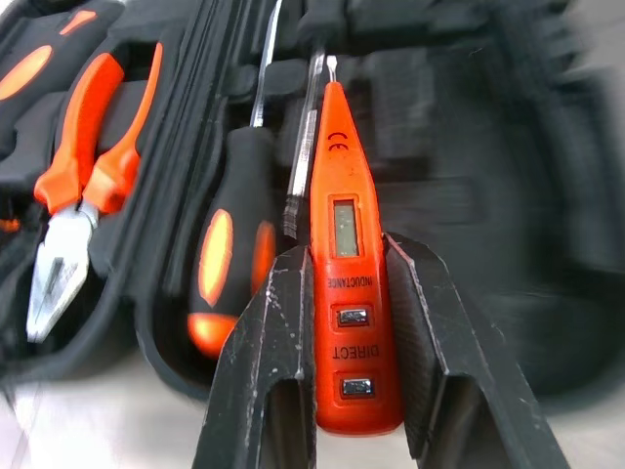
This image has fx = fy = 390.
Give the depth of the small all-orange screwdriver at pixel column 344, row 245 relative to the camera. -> 9.0 centimeters
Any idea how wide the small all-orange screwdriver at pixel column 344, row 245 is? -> 1.7 centimeters
